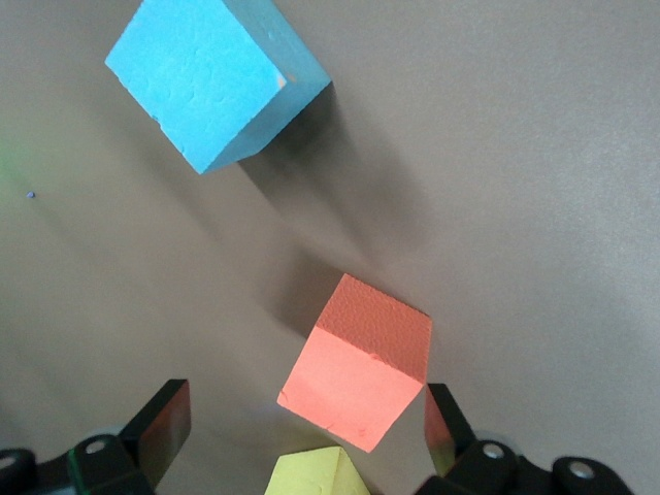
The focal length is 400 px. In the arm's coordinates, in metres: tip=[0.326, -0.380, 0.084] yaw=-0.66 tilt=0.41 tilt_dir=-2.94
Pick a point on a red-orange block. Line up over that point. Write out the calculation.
Red-orange block: pixel (358, 373)
Where the gripper would land: (332, 350)
Offset right in the image ≈ 0.013 m
Offset up in the image ≈ -0.012 m
Image right, in the arm's axes = (cos(yaw), sin(yaw)) = (cos(-0.66), sin(-0.66)) = (0.790, -0.613)
Image up, in the arm's axes = (-sin(yaw), cos(yaw)) = (0.613, 0.790)
Move = offset right × image right + offset up × image up = 0.013 × (0.790, -0.613) + (-0.012) × (0.613, 0.790) = (0.003, -0.017) m
New position = tip + move = (0.326, -0.380) + (0.003, -0.017) = (0.329, -0.397) m
Distance to move = √(0.003² + (-0.017)²) = 0.017 m
Already lined up (within 0.02 m)? 0.017 < 0.02, so yes
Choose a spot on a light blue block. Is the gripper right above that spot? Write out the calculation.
Light blue block: pixel (221, 71)
Where the gripper would land: (332, 350)
Offset right in the image ≈ -0.042 m
Offset up in the image ≈ 0.127 m
Image right, in the arm's axes = (cos(yaw), sin(yaw)) = (cos(-0.66), sin(-0.66)) = (0.790, -0.613)
Image up, in the arm's axes = (-sin(yaw), cos(yaw)) = (0.613, 0.790)
Move = offset right × image right + offset up × image up = -0.042 × (0.790, -0.613) + 0.127 × (0.613, 0.790) = (0.045, 0.126) m
New position = tip + move = (0.326, -0.380) + (0.045, 0.126) = (0.371, -0.254) m
Distance to move = √(0.045² + 0.126²) = 0.134 m
Lined up (within 0.02 m)? 0.134 ≥ 0.02, so no
